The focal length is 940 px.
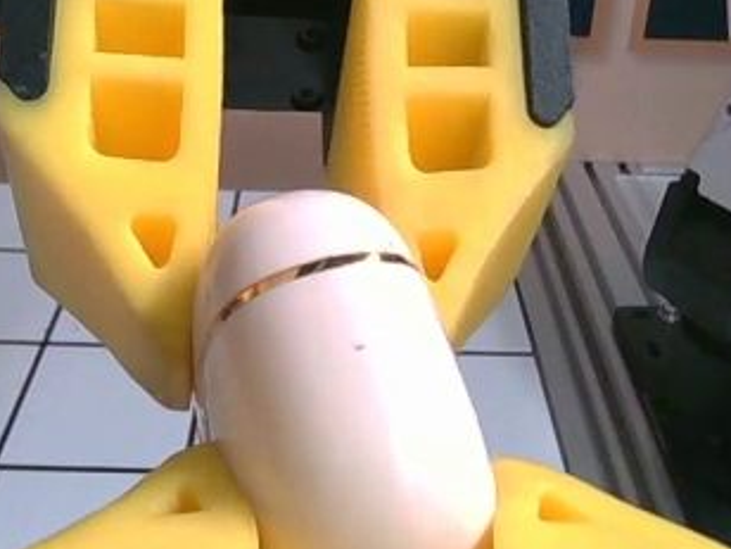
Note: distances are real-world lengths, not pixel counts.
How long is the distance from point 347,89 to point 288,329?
0.051m

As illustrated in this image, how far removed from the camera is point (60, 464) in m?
0.497

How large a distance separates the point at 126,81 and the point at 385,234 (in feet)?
0.127

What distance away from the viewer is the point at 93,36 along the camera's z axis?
0.109 m

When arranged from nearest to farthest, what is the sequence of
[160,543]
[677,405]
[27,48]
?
[160,543], [27,48], [677,405]

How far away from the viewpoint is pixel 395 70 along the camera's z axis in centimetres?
11.2

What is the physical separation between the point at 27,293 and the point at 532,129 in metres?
0.557

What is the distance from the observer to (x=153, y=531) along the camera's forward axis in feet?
0.252

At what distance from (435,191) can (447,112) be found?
1.2 centimetres

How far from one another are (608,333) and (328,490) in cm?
55.6

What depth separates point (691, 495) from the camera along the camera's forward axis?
1.605 ft

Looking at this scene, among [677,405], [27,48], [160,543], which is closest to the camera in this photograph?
[160,543]

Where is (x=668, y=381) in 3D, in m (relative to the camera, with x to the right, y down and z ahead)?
(0.169, 0.059, 0.537)

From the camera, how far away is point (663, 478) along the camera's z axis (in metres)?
0.508

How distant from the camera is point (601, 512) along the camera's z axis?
8.2 cm

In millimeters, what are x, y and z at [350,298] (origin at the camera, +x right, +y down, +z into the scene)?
(-1, 2, 81)

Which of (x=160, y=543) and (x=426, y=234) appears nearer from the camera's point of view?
(x=160, y=543)

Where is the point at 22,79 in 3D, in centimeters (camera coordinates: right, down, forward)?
(-3.9, -2.2, 10.4)

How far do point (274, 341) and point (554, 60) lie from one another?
57 millimetres

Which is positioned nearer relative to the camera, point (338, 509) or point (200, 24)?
point (338, 509)

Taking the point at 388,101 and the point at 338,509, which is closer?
the point at 338,509

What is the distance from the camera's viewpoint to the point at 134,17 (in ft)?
0.363

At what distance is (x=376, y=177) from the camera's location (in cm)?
10.9
